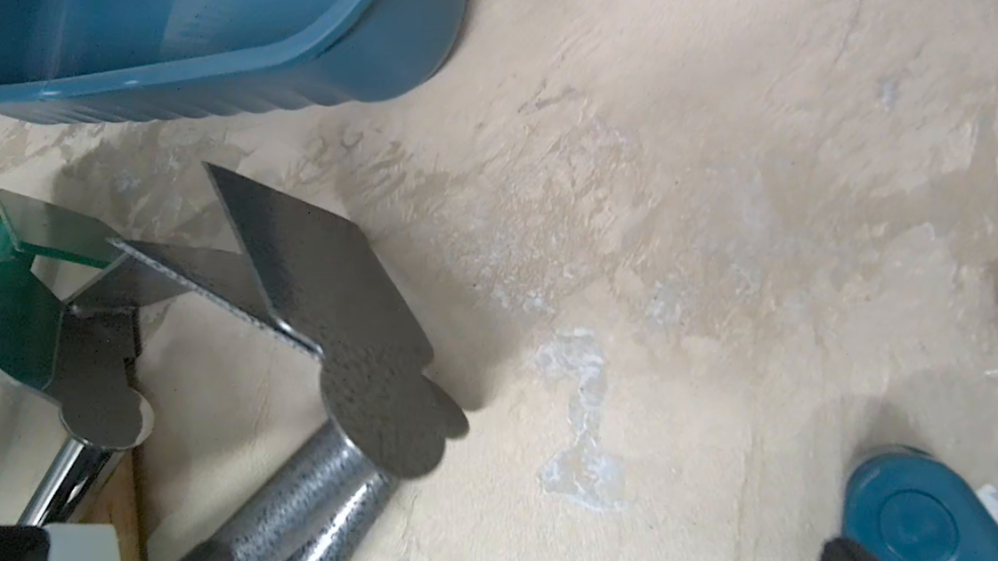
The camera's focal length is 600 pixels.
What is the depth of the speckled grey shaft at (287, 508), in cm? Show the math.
Physical span ≈ 2.6 cm
Edges: (264, 484), (315, 536)
Span in the image = √((315 - 264)² + (536 - 484)²) = 73 px
Distance from the camera = focal length × physical span / span in the image = 600 × 2.6 / 73 = 21.4 cm
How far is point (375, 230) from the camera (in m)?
0.27
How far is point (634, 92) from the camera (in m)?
0.23
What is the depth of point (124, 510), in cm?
28.3
